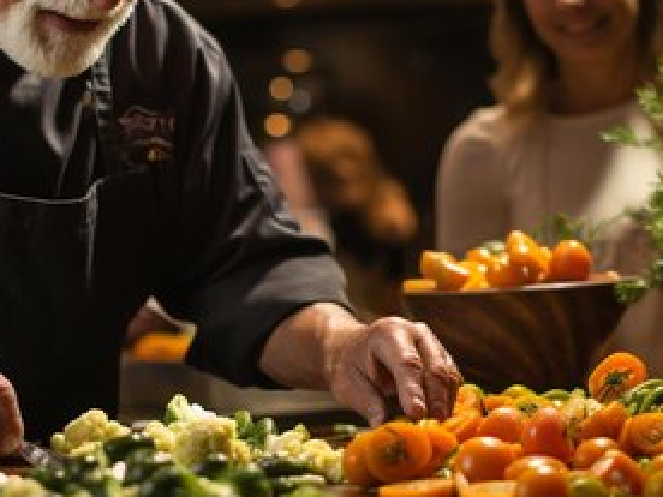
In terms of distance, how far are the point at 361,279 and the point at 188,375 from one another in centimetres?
311

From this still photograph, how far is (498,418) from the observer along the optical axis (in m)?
2.29

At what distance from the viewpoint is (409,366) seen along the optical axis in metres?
2.40

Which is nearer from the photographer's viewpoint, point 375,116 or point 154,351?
point 154,351

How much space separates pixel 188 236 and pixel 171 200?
87 mm

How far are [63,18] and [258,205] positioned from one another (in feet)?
1.94

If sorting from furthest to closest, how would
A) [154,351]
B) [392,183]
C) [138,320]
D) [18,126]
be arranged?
[392,183] > [154,351] > [138,320] > [18,126]

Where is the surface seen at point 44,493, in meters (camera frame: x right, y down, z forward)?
(-0.28, 0.24, 1.75)

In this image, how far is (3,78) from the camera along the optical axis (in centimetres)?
274

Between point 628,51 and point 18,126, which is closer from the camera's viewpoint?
point 18,126

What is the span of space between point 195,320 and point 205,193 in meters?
0.22

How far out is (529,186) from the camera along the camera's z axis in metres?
4.14

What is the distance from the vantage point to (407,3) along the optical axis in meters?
7.80

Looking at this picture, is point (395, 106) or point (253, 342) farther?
point (395, 106)

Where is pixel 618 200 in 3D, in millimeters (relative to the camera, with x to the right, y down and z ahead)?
(631, -106, 4027)

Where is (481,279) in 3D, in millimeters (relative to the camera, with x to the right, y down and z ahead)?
(244, 51, 2967)

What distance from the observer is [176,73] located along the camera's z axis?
299cm

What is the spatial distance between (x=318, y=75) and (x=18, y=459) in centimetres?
659

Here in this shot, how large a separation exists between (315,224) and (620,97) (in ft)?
8.75

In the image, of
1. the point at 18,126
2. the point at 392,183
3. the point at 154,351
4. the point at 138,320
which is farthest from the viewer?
the point at 392,183

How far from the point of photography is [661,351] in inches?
152

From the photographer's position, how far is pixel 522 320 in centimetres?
291

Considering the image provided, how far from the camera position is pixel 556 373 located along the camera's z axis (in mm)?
2940
